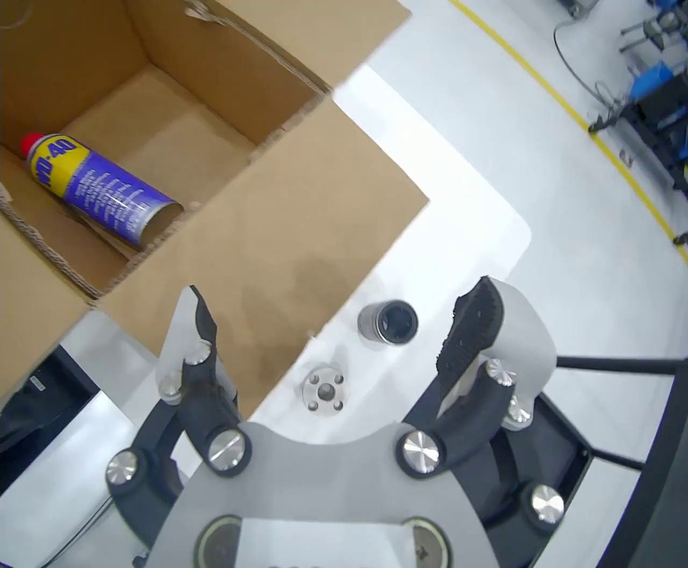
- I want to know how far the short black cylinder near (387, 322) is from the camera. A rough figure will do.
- ~30 cm
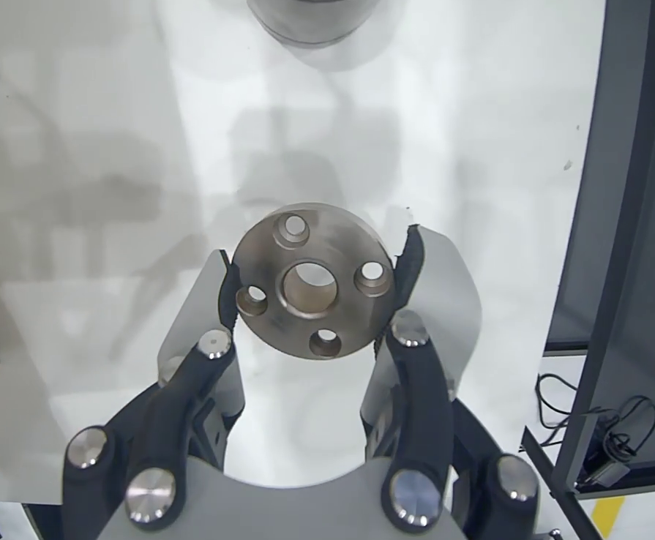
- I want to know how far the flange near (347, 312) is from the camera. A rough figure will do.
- ~12 cm
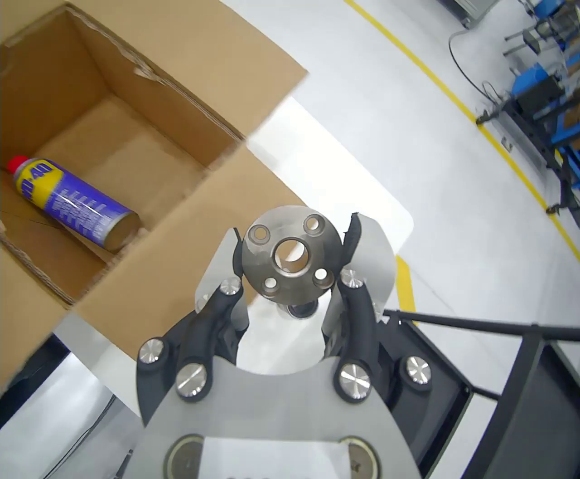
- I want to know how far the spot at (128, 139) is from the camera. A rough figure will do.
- ~36 cm
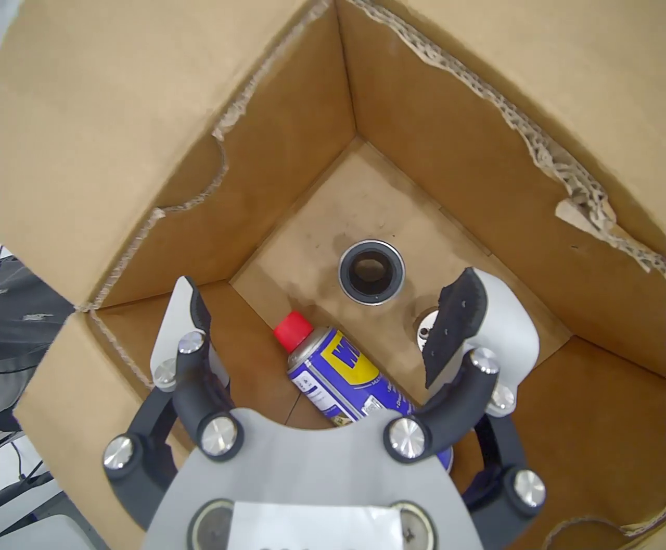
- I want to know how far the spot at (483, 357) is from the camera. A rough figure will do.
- ~7 cm
